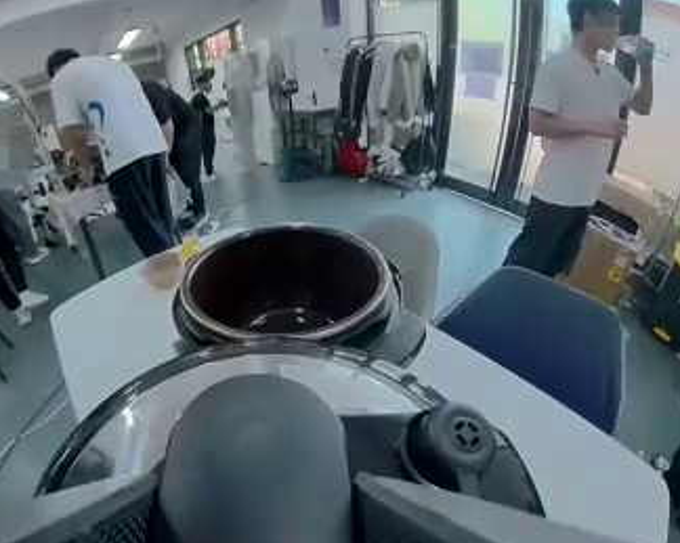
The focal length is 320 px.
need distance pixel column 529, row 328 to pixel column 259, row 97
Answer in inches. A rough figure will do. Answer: Approx. 208 in.
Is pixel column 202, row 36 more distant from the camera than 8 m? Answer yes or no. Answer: No.
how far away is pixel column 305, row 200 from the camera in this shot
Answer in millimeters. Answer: Approx. 3646 mm.
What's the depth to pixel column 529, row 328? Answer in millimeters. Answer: Approx. 647 mm.
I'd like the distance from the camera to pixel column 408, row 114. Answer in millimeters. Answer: Approx. 3341 mm.
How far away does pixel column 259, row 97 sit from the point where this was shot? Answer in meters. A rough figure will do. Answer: Approx. 4.75 m.
